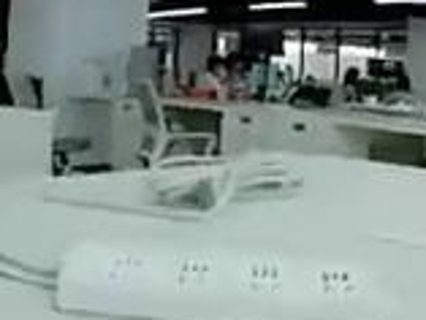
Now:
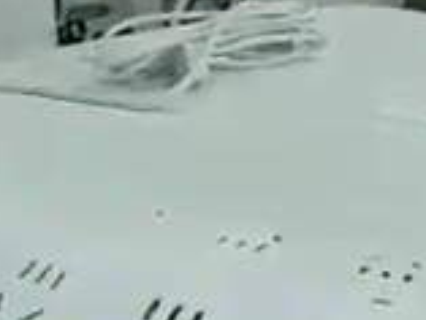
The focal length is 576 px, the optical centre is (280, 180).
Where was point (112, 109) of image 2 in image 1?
[165, 220]
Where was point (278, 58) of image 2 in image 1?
[273, 193]
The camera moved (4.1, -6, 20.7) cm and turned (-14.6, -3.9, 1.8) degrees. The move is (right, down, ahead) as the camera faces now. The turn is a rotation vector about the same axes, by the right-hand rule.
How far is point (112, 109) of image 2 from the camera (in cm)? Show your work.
In image 1: (165, 220)
Lens distortion: too large to triangulate
Depth by eye ≈ 40.5 cm
